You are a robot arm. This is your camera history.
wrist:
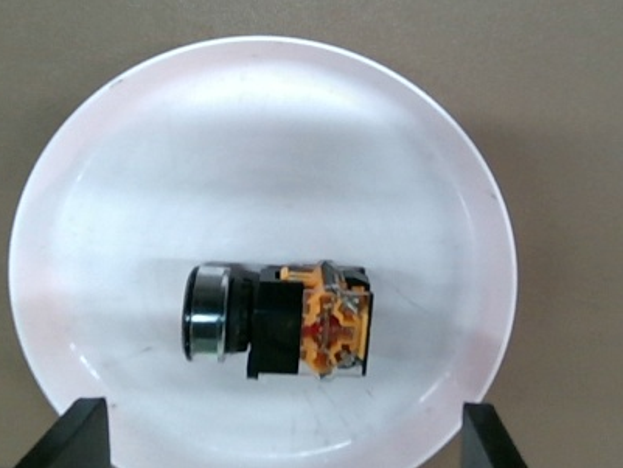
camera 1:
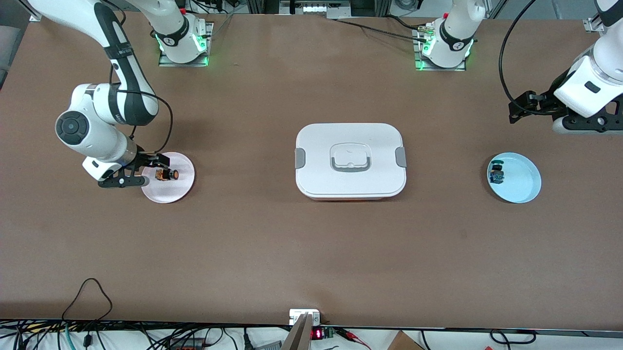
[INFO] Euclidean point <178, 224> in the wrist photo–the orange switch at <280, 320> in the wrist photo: 5.6 cm
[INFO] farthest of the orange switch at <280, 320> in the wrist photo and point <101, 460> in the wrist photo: the orange switch at <280, 320> in the wrist photo
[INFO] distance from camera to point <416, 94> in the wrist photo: 20.3 cm
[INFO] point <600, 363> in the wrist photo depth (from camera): 24.6 cm
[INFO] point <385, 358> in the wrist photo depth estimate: 24.3 cm
